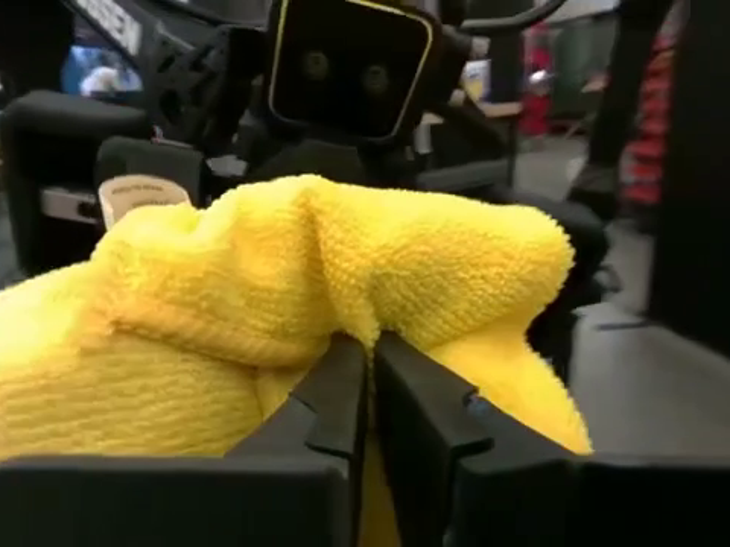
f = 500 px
Query: How far should you strafe to line up with the cloth at pixel (136, 356)?
Result: left 45 millimetres
